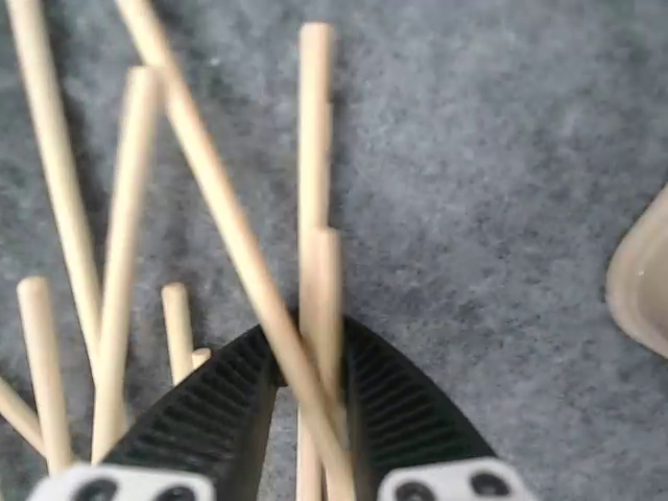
Which sits further from the lens, point (118, 427) or point (239, 19)? Tell me briefly.
Point (118, 427) is further.
How far is the basket at (642, 283) from point (12, 27)? Tell me briefly.
Best guess: 15.2 centimeters.
Judge whether point (416, 43) lies more than 4.4 centimeters away from the camera.
Yes
Which is closer to the camera if you compare point (175, 225) and point (179, 448)? Tell me briefly.
Pretty sure it's point (179, 448).
How far apart, point to point, are point (175, 225) and point (179, 448)? Tell me briefly.
Just about 5.2 centimeters.
